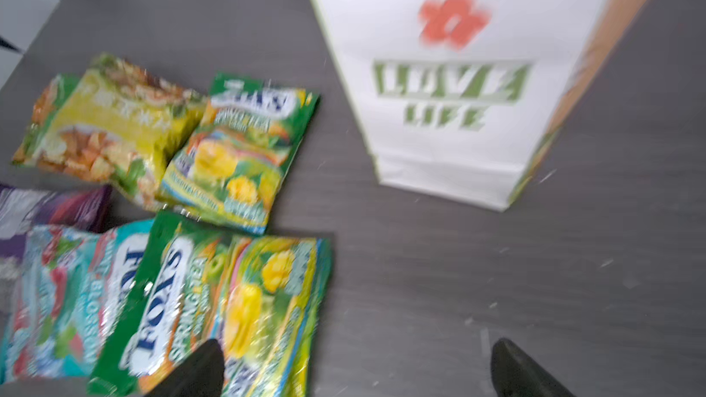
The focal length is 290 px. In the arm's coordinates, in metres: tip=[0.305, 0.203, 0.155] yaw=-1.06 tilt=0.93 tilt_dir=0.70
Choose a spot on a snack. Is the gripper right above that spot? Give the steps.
Snack: pixel (109, 126)
Where the gripper would land: (398, 342)
Offset right in the image ~ -0.265 m
Offset up in the image ~ 0.180 m
Image right, in the arm's axes = (cos(yaw), sin(yaw)) = (cos(-1.06), sin(-1.06)) = (0.489, -0.872)
Image up, in the arm's axes = (-sin(yaw), cos(yaw)) = (0.872, 0.489)
Move = offset right * image right + offset up * image up = -0.265 * (0.489, -0.872) + 0.180 * (0.872, 0.489) = (0.027, 0.319) m
Target = tip + move = (0.305, 0.203) + (0.027, 0.319) = (0.332, 0.522) m
Length of the move = sqrt(0.027**2 + 0.319**2) = 0.320 m
Lined up (within 0.02 m)? 0.320 >= 0.02, so no
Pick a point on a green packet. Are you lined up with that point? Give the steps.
Green packet: pixel (233, 287)
Where the gripper would land: (398, 342)
Offset right in the image ~ -0.124 m
Offset up in the image ~ 0.037 m
Image right, in the arm's axes = (cos(yaw), sin(yaw)) = (cos(-1.06), sin(-1.06)) = (0.489, -0.872)
Image up, in the arm's axes = (-sin(yaw), cos(yaw)) = (0.872, 0.489)
Move = offset right * image right + offset up * image up = -0.124 * (0.489, -0.872) + 0.037 * (0.872, 0.489) = (-0.028, 0.126) m
Target = tip + move = (0.305, 0.203) + (-0.028, 0.126) = (0.277, 0.329) m
Length of the move = sqrt((-0.028)**2 + 0.126**2) = 0.129 m
Lined up (within 0.02 m)? 0.129 >= 0.02, so no
